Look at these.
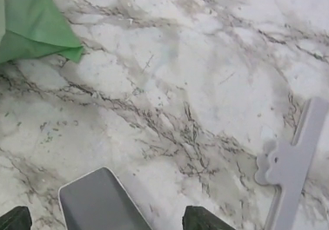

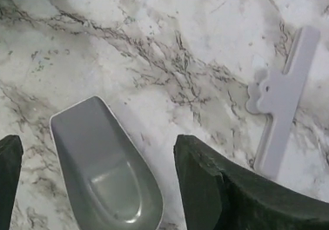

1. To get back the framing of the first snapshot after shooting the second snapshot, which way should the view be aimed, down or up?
Up.
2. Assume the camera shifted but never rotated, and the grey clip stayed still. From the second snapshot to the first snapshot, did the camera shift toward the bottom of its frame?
No.
